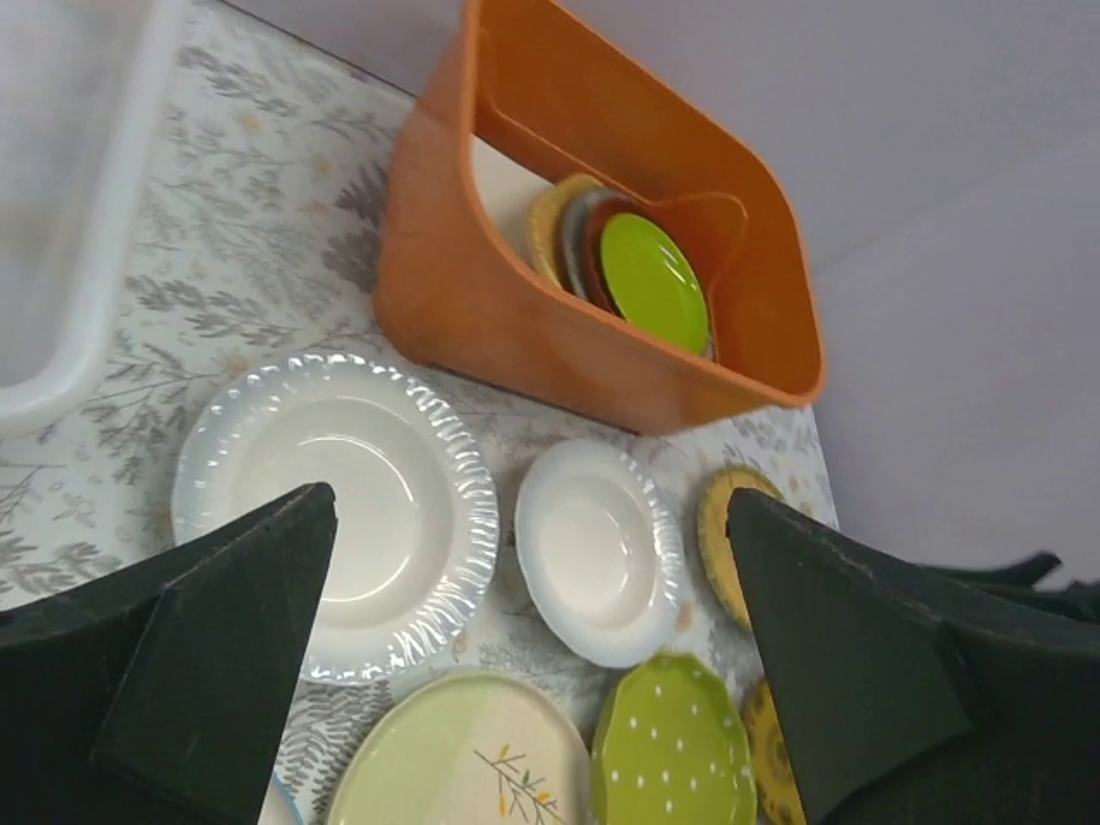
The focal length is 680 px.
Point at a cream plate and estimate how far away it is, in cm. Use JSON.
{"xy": [597, 533], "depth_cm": 57.3}
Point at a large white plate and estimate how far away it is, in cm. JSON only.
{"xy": [349, 421], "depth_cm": 45.2}
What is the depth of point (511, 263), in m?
0.384
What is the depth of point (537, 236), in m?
0.543
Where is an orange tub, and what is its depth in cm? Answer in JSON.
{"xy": [528, 81], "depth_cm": 56.6}
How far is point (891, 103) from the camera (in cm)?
70.1
